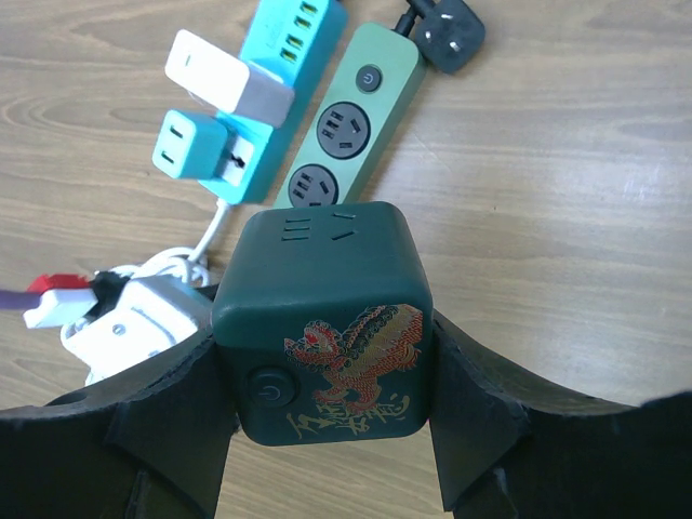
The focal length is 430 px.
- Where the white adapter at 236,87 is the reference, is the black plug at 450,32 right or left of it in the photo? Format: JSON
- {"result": "right"}
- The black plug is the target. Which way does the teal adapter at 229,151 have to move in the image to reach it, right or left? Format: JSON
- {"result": "right"}
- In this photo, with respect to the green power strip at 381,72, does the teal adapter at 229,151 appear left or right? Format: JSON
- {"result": "left"}
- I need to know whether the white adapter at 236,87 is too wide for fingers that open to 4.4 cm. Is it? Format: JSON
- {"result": false}
